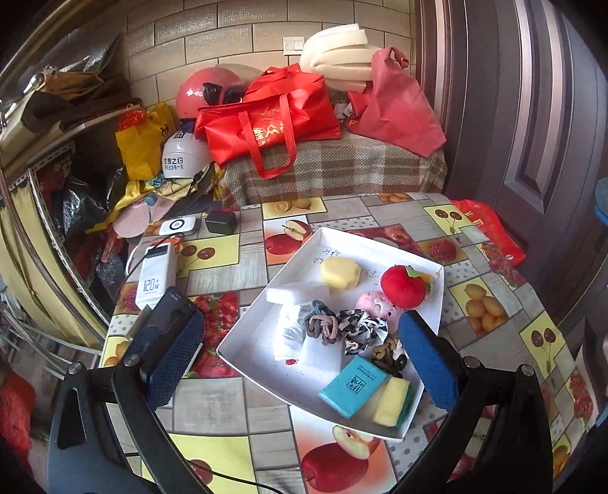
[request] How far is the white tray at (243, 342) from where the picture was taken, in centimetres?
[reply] 31.0
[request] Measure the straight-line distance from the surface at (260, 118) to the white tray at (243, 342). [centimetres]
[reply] 55.3
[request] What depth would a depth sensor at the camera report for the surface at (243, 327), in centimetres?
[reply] 30.9
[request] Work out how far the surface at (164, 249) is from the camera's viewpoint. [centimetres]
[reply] 41.4
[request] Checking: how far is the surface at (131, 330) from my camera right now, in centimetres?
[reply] 23.9
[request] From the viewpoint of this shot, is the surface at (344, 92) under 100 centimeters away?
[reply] Yes
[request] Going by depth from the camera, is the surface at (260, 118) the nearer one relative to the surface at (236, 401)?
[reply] No
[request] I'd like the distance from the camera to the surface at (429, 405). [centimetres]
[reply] 22.4
